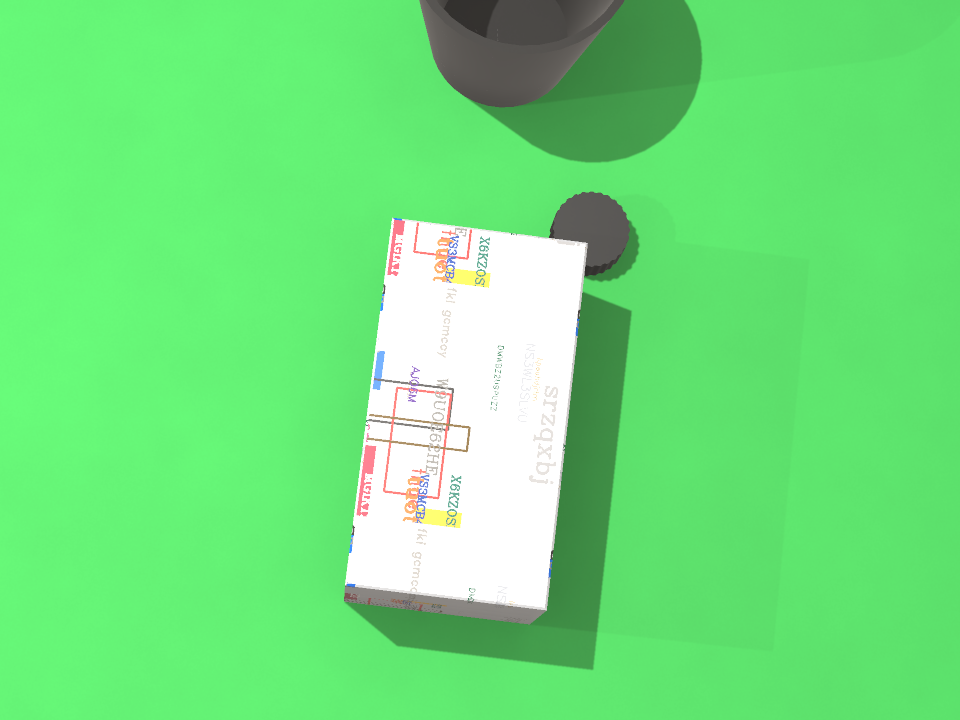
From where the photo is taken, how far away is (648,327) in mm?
852

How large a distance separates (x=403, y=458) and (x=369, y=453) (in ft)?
0.037

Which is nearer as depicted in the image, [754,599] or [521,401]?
[521,401]

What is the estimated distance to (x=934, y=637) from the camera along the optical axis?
838mm

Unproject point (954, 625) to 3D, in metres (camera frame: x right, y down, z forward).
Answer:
(0.172, 0.096, 0.839)

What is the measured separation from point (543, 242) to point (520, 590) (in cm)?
11.8

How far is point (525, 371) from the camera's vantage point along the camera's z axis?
2.544 ft

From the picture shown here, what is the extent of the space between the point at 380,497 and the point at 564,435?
6.5cm

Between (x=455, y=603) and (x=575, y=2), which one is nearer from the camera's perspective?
(x=455, y=603)

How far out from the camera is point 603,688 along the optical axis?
827 mm

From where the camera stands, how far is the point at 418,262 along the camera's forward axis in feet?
2.559

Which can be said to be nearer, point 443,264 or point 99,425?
point 443,264

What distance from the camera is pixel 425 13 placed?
0.790m

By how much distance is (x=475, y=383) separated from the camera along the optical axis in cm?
77.4

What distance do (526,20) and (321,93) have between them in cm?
8.1

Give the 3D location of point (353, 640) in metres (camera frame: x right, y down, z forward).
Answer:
(-0.045, 0.100, 0.825)

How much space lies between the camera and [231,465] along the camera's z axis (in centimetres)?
83.3
